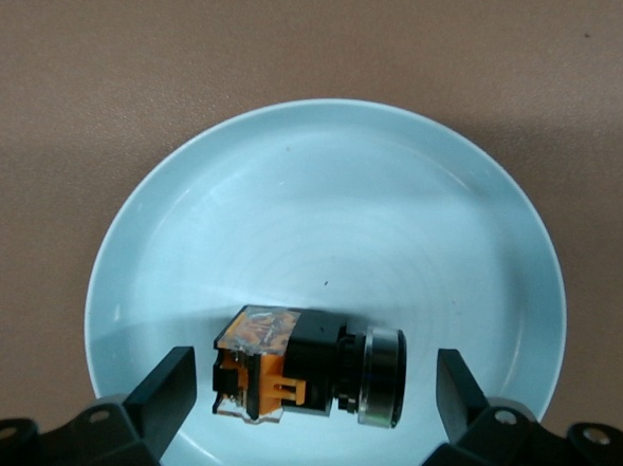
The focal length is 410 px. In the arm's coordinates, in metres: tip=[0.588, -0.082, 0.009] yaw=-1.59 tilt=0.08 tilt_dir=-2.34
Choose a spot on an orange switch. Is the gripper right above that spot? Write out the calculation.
Orange switch: pixel (306, 367)
Where the gripper would land: (316, 371)
Offset right in the picture ≈ -0.003 m
Offset up in the picture ≈ 0.014 m
Picture right, in the arm's axes = (cos(yaw), sin(yaw)) = (cos(-1.59), sin(-1.59)) = (-0.019, -1.000)
Picture up, in the arm's axes = (-sin(yaw), cos(yaw)) = (1.000, -0.019)
Move = offset right * picture right + offset up * picture up = -0.003 * (-0.019, -1.000) + 0.014 * (1.000, -0.019) = (0.014, 0.003) m
Target = tip + move = (0.588, -0.082) + (0.014, 0.003) = (0.602, -0.079) m
Distance to move = sqrt(0.014^2 + 0.003^2) = 0.014 m
Lined up (within 0.02 m)? 0.014 < 0.02, so yes
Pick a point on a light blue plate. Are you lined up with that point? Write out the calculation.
Light blue plate: pixel (316, 202)
Where the gripper would land: (316, 371)
Offset right in the picture ≈ 0.002 m
Offset up in the picture ≈ 0.068 m
Picture right, in the arm's axes = (cos(yaw), sin(yaw)) = (cos(-1.59), sin(-1.59)) = (-0.019, -1.000)
Picture up, in the arm's axes = (-sin(yaw), cos(yaw)) = (1.000, -0.019)
Move = offset right * picture right + offset up * picture up = 0.002 * (-0.019, -1.000) + 0.068 * (1.000, -0.019) = (0.068, -0.003) m
Target = tip + move = (0.588, -0.082) + (0.068, -0.003) = (0.656, -0.085) m
Distance to move = sqrt(0.068^2 + (-0.003)^2) = 0.068 m
Lined up (within 0.02 m)? 0.068 >= 0.02, so no
